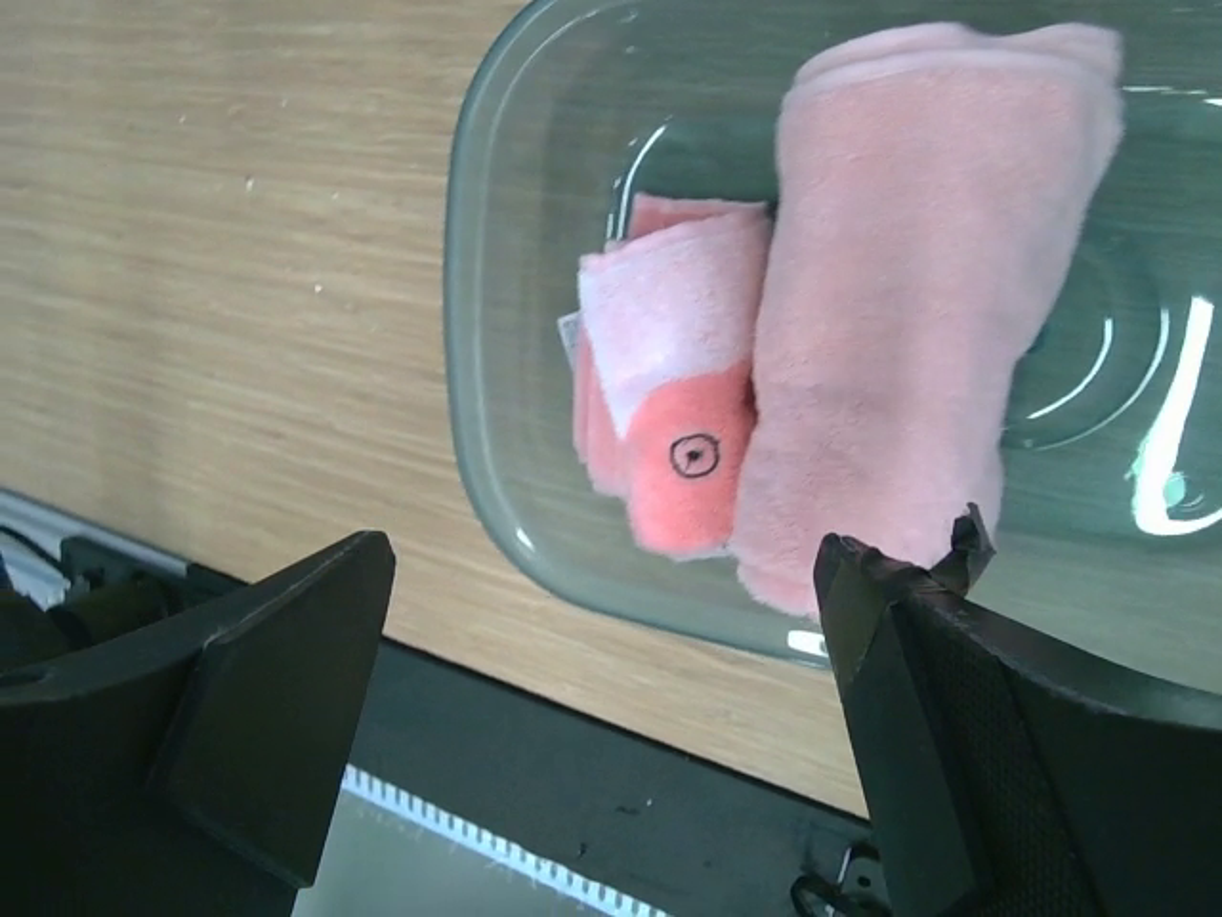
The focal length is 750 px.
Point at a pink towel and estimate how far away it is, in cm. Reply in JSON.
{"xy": [944, 151], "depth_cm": 22.5}
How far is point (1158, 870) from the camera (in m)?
0.062
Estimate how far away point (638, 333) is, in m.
0.291
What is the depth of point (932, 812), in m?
0.098
